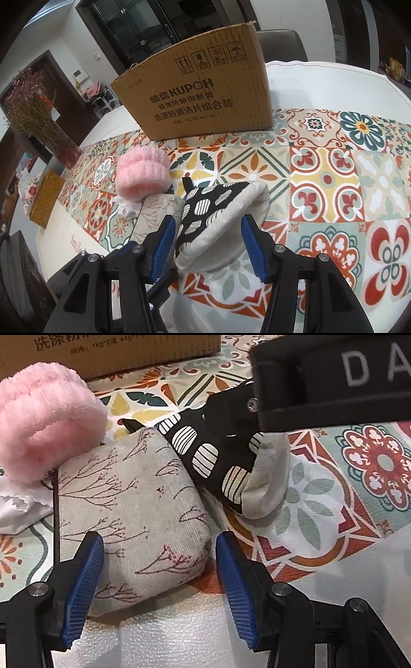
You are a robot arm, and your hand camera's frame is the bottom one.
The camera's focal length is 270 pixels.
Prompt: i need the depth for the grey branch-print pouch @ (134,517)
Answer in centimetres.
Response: Around 12.7 centimetres

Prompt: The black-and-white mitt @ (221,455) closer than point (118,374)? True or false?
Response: True

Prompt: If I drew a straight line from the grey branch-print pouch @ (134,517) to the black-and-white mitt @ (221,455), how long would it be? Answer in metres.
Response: Around 0.050 metres

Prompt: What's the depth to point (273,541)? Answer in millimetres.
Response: Around 143 millimetres

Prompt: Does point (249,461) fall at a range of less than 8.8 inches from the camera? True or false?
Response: True

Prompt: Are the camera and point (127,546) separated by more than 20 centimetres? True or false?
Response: False

